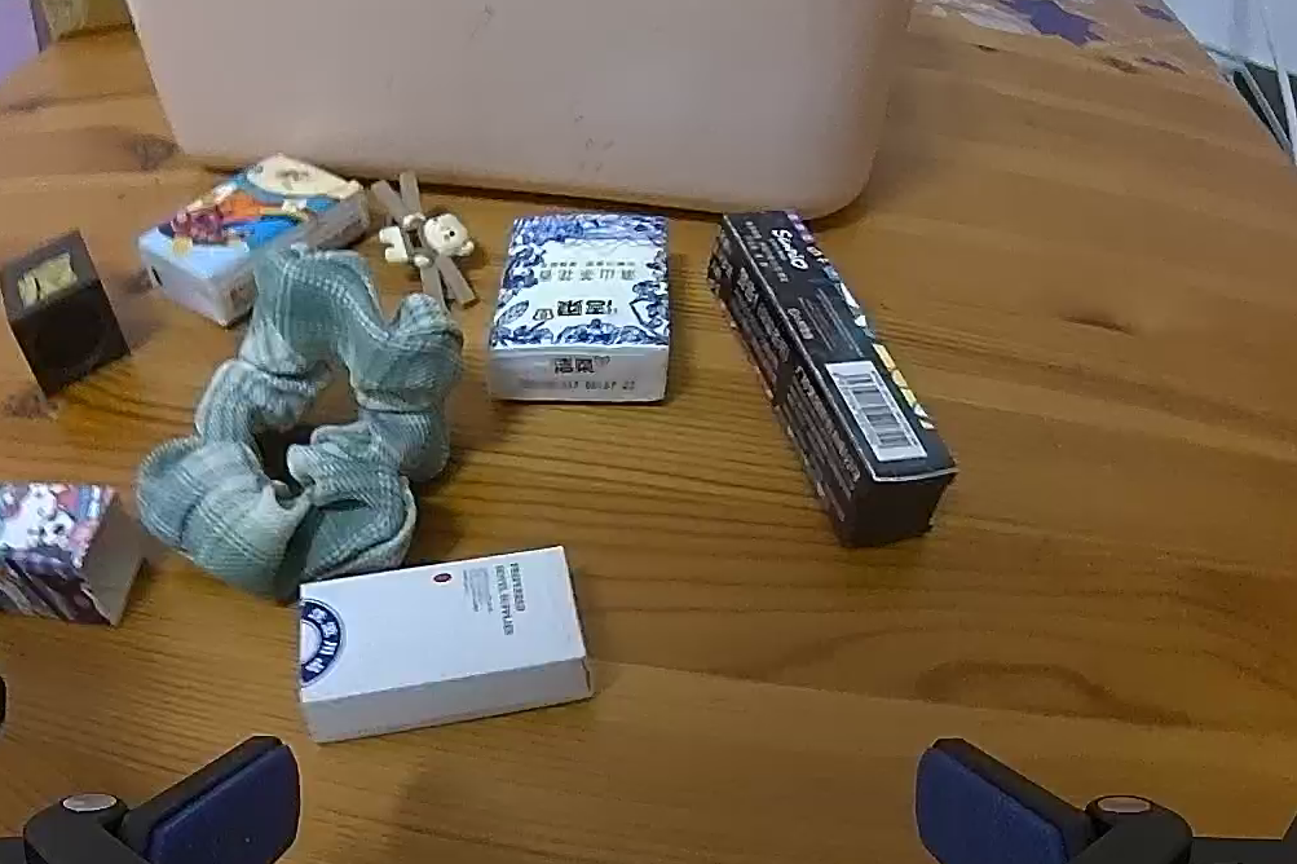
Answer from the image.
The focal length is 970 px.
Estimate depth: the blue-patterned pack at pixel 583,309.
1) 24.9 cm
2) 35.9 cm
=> 1)
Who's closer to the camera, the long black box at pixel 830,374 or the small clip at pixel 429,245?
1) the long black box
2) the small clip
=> 1)
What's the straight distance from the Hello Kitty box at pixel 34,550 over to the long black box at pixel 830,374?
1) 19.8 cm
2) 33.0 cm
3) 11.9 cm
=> 1)
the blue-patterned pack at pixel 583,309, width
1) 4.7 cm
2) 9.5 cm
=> 1)
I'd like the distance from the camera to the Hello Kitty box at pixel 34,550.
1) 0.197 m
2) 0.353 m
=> 1)
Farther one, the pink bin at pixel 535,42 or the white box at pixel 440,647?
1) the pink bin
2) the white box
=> 1)
